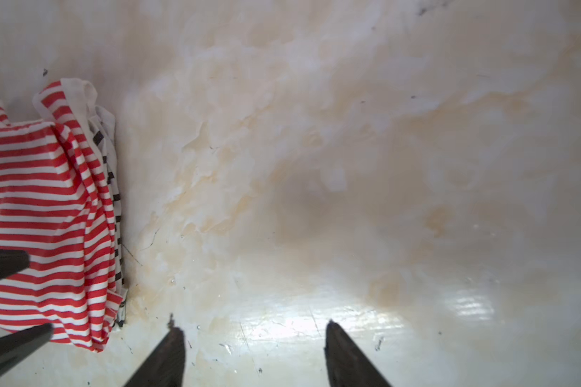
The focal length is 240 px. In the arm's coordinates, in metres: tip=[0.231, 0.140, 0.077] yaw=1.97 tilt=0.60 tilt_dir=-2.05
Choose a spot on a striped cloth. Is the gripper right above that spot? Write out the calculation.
Striped cloth: at (24, 175)
Spot straight below the gripper: (294, 283)
Offset right in the picture ≈ -0.181 m
Offset up in the picture ≈ 0.068 m
Picture right, in the arm's axes = (cos(yaw), sin(yaw)) = (cos(1.97), sin(1.97)) = (-0.389, 0.921)
Picture up, in the arm's axes = (-sin(yaw), cos(yaw)) = (-0.921, -0.389)
Move = offset right × picture right + offset up × picture up = -0.181 × (-0.389, 0.921) + 0.068 × (-0.921, -0.389) = (0.008, -0.193) m
New position = tip + move = (0.231, 0.140) + (0.008, -0.193) = (0.239, -0.053) m
Length of the move = √(0.008² + (-0.193)²) = 0.193 m
Lined up (within 0.02 m)? 0.193 ≥ 0.02, so no
